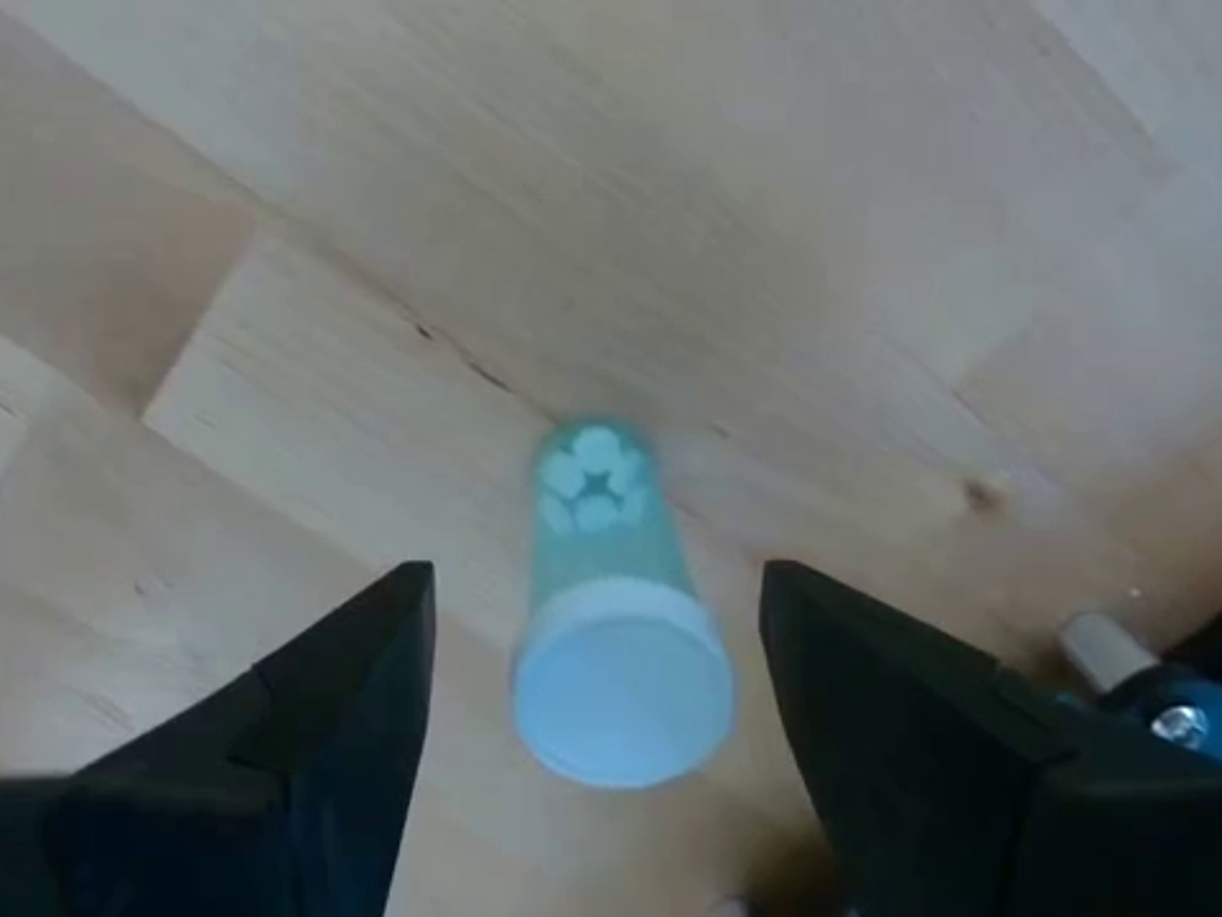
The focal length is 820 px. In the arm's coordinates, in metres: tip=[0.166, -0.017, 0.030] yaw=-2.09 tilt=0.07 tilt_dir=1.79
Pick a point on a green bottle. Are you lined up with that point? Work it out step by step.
Green bottle: at (602, 612)
Spot straight below the gripper: (617, 593)
Error right in the picture ≈ -0.002 m
Error up in the picture ≈ 0.006 m (as if seen from straight overhead; perspective puts the point's pixel below the landing spot)
Picture right, in the arm's axes = (cos(yaw), sin(yaw)) = (cos(-2.09), sin(-2.09)) = (-0.496, -0.868)
Picture up, in the arm's axes = (-sin(yaw), cos(yaw)) = (0.868, -0.496)
Move = error right × picture right + error up × picture up = -0.002 × (-0.496, -0.868) + 0.006 × (0.868, -0.496) = (0.006, -0.001) m
New position = tip + move = (0.166, -0.017) + (0.006, -0.001) = (0.172, -0.018) m
Length of the move = √(0.006² + (-0.001)²) = 0.006 m
Lined up (within 0.02 m)? 0.006 < 0.02, so yes
